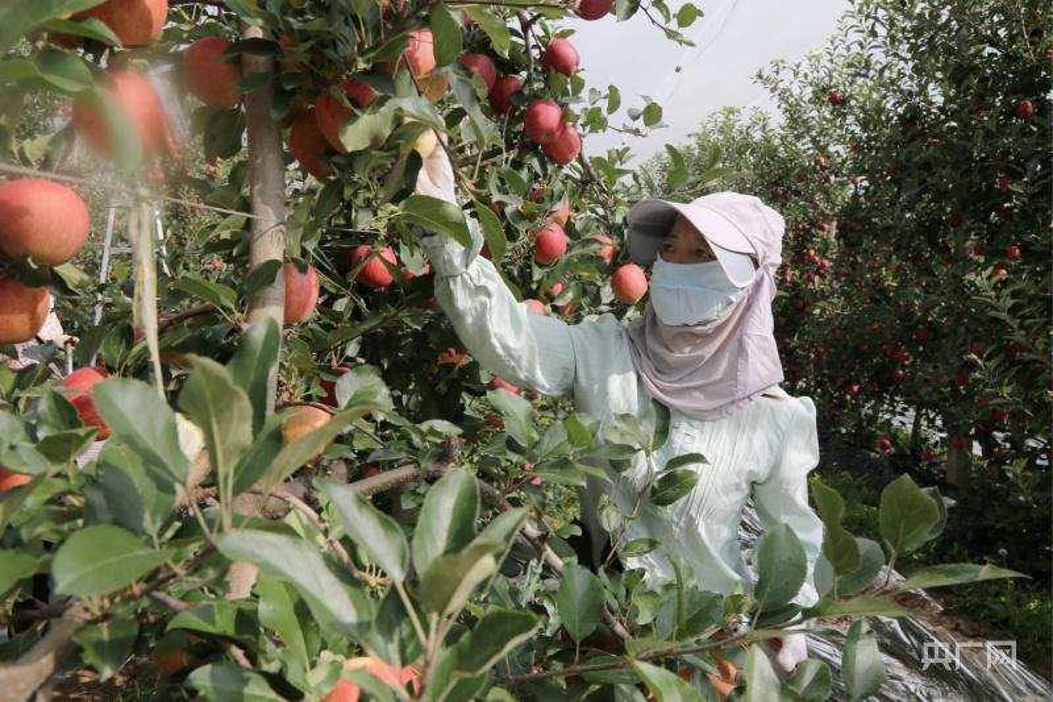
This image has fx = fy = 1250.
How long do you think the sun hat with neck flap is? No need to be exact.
0.4 metres
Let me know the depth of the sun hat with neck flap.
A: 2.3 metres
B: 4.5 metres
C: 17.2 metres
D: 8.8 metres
A
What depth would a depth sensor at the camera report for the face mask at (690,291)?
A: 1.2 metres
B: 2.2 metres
B
